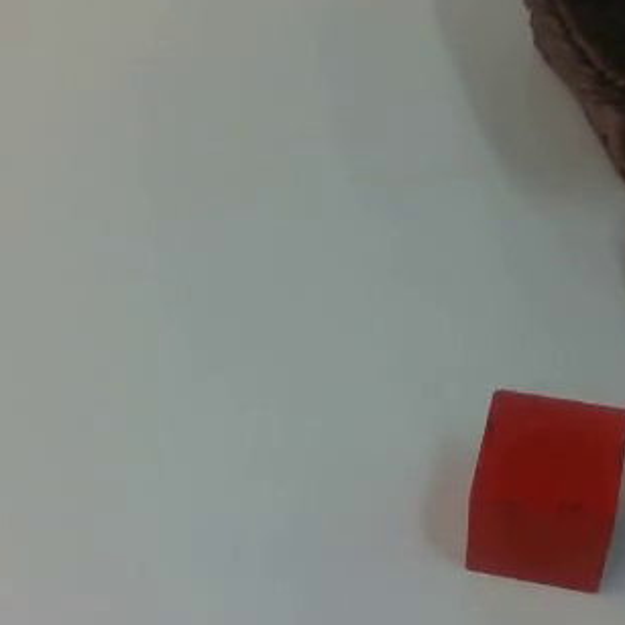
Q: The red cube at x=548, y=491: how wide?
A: 0.049 metres
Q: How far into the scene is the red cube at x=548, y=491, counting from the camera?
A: 0.420 metres
